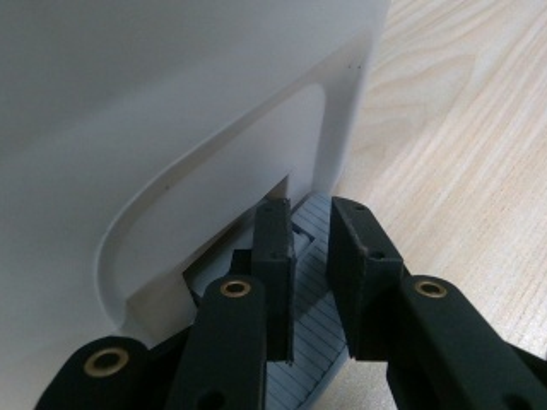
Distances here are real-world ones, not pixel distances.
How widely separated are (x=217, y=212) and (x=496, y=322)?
0.093 m

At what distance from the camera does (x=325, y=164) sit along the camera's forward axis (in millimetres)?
108

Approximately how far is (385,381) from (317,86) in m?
0.081

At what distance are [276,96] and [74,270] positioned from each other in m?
0.046

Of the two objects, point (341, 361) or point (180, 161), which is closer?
point (180, 161)

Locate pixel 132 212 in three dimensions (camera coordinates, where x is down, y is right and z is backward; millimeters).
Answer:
(1, -23, -61)

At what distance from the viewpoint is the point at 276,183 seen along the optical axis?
0.093 m

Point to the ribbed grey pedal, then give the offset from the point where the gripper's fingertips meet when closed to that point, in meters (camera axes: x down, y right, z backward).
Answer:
[308,315], offset (0.021, -0.003, 0.021)

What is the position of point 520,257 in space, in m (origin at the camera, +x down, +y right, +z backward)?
(0.018, 0.085, -0.126)

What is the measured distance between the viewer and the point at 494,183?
146mm

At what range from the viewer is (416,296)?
6.2 cm

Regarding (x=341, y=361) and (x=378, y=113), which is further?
(x=378, y=113)

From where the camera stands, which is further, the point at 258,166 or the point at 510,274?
the point at 510,274

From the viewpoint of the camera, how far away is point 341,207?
92 millimetres

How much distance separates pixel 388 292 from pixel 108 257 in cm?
5.1

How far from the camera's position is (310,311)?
92mm

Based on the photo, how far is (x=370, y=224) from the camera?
0.083 metres

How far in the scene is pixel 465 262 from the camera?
0.125m
